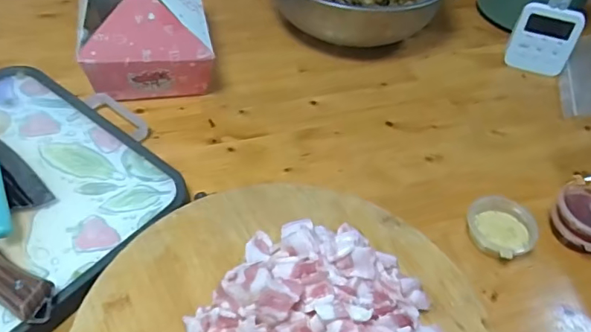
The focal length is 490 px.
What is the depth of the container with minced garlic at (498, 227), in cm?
46.6
